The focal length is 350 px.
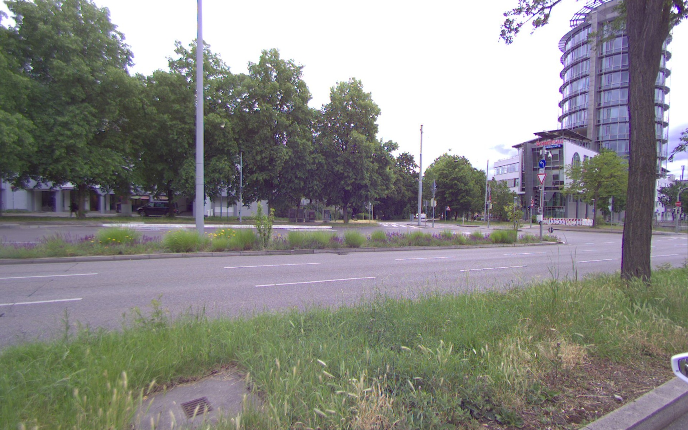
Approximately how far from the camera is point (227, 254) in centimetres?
1265

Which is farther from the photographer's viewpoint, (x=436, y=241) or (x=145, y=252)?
(x=436, y=241)

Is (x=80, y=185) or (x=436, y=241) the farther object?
(x=80, y=185)

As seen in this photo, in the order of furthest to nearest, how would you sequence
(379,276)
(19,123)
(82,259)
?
(19,123) > (82,259) > (379,276)

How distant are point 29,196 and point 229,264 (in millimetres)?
50891

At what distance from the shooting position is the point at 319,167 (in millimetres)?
33431

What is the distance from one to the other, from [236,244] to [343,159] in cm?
2398

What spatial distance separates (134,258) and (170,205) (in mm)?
28349

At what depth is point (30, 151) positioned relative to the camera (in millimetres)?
22041

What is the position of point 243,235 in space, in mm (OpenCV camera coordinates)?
(-4101, 693, 14019)

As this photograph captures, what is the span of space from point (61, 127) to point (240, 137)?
41.5 feet

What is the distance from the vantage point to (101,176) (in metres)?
25.0

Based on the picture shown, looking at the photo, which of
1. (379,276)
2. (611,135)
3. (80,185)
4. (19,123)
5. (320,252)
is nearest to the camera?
(379,276)

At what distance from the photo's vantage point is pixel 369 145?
31.8 metres

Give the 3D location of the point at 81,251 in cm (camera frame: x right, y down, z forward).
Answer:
(-850, 105, 1132)

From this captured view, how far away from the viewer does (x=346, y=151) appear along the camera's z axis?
32545 mm

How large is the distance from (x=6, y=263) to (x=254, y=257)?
6.68 metres

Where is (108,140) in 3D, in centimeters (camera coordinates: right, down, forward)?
(-1766, -547, 2610)

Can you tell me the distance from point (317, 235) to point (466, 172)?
5996cm

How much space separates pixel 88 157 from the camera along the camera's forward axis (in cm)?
2462

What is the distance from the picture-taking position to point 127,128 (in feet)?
90.5

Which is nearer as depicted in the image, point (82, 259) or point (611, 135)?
point (82, 259)

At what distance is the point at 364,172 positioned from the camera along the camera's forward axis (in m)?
33.4
